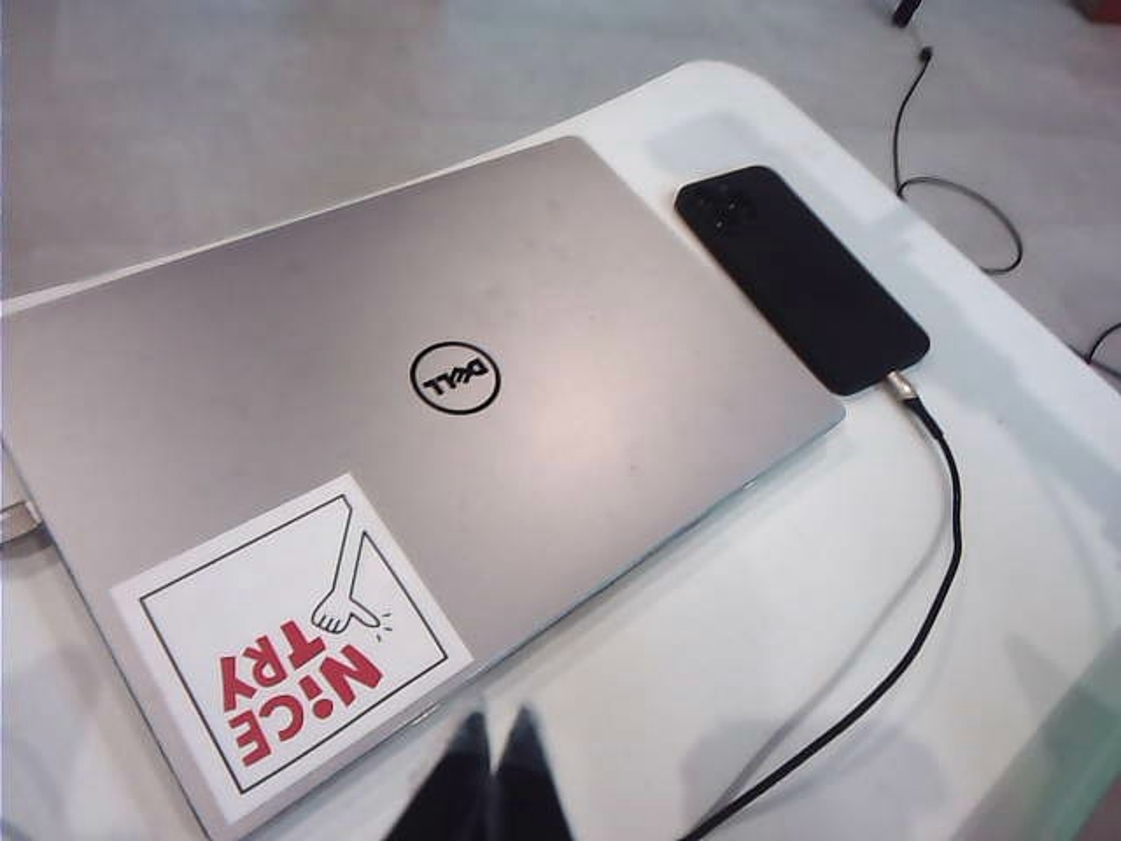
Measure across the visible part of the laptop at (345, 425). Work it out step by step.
Real span ~ 32.6 cm
Opposite edges: (87, 602), (656, 215)
Apparent span = sqrt((656 - 87)**2 + (602 - 215)**2) = 688 px
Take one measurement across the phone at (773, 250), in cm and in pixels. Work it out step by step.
Real span ~ 16.1 cm
Opposite edges: (706, 179), (887, 372)
Apparent span = sqrt((887 - 706)**2 + (372 - 179)**2) = 265 px
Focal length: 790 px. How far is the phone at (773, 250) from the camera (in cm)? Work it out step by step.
Depth = focal length * real span / apparent span = 790 * 16.1 / 265 = 48.0 cm
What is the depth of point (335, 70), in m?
1.534
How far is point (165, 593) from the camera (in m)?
0.278
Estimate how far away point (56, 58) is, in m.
1.385
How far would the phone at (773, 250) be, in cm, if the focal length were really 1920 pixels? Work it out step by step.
Depth = focal length * real span / apparent span = 1920 * 16.1 / 265 = 116.6 cm
